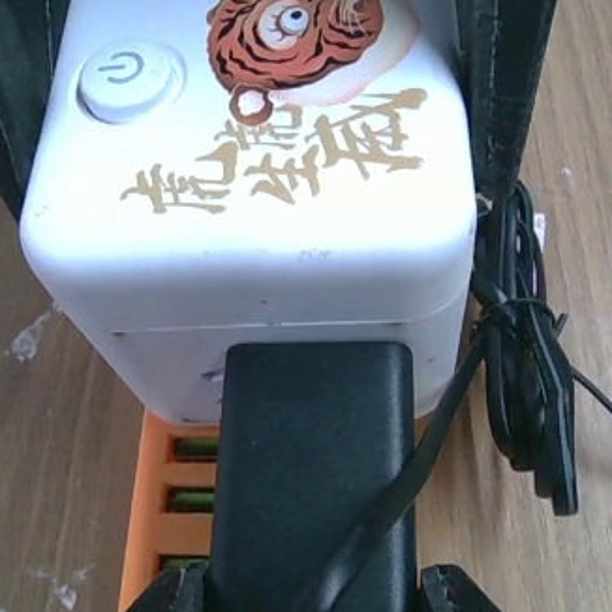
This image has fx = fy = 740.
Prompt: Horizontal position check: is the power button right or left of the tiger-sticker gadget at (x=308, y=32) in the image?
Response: Left.

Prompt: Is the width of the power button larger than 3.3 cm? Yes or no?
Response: No.

